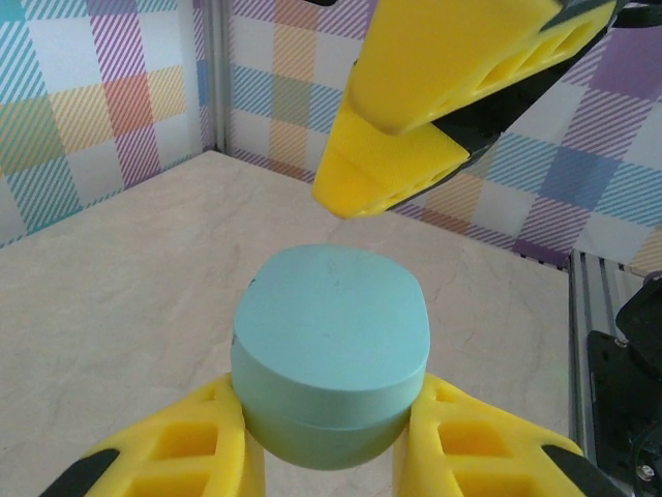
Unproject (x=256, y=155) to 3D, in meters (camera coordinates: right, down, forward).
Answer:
(-0.153, -0.208, 0.899)

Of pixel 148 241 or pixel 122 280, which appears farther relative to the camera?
pixel 148 241

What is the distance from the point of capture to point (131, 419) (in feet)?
1.20

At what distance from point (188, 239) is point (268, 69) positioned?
0.40 metres

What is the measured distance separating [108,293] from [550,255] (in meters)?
0.70

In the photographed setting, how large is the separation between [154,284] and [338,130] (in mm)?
440

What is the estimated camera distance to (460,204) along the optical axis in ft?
2.45

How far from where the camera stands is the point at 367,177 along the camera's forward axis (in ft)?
0.45

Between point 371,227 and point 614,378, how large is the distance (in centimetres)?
38.3

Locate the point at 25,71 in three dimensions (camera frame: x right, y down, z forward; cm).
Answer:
(-38.3, -22.7, 51.3)

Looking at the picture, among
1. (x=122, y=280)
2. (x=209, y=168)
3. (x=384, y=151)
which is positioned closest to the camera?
(x=384, y=151)

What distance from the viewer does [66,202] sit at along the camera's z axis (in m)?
0.62

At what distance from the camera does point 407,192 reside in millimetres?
147

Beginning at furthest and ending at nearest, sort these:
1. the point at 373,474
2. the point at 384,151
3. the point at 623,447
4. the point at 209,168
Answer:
the point at 209,168
the point at 623,447
the point at 373,474
the point at 384,151

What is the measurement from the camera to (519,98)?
14.9 cm

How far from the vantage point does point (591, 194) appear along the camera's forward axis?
2.113ft

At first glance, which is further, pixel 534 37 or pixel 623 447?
pixel 623 447

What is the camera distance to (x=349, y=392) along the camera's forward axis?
0.06 metres

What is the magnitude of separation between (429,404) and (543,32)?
7.0cm

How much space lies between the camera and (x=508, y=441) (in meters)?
0.06

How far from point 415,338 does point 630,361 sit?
504mm

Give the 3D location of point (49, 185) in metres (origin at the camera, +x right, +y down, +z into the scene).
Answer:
(-0.403, -0.093, 0.587)

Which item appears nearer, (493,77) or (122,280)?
(493,77)
